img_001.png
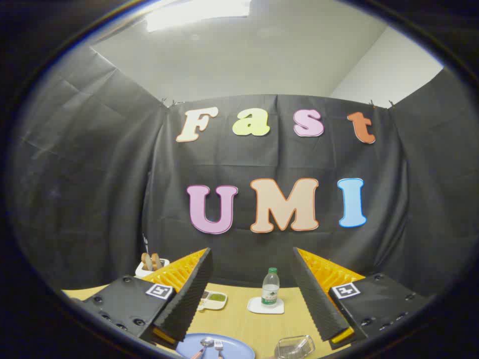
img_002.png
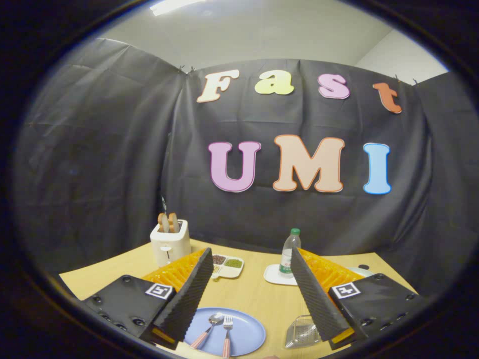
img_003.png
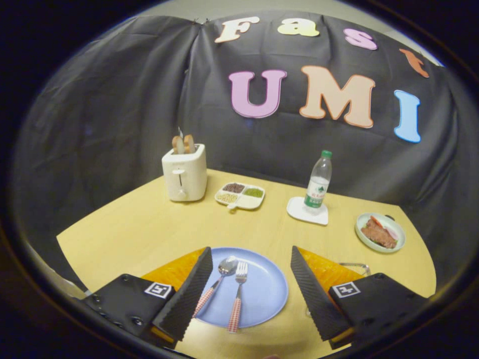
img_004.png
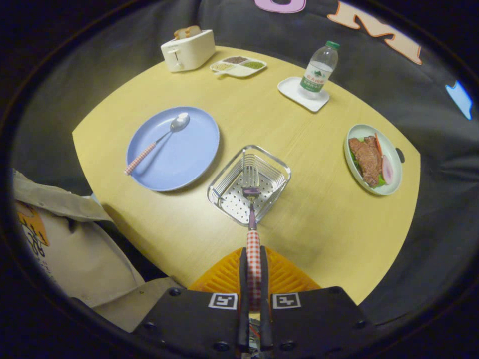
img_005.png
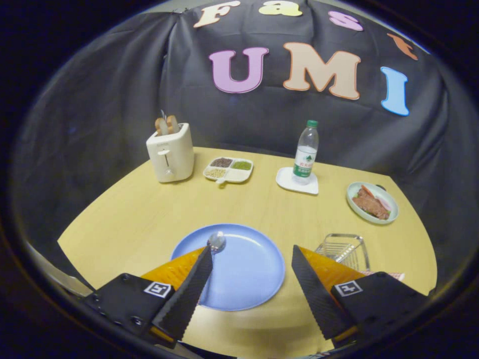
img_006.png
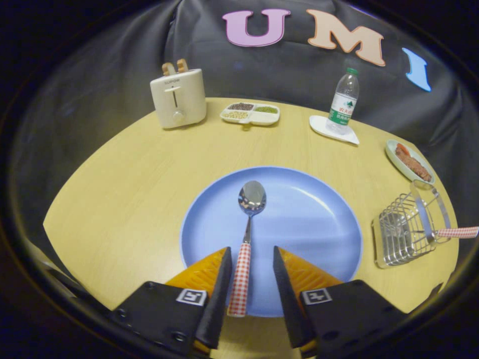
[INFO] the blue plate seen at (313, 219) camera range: 18.5 cm
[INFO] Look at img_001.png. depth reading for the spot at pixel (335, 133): 84.8 cm
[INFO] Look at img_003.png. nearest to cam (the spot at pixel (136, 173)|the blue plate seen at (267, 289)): the blue plate seen at (267, 289)
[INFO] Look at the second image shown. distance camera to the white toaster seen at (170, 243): 46.8 cm
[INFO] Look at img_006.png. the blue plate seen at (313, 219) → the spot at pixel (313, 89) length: 62.0 cm
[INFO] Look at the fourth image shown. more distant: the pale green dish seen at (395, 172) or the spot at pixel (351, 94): the spot at pixel (351, 94)
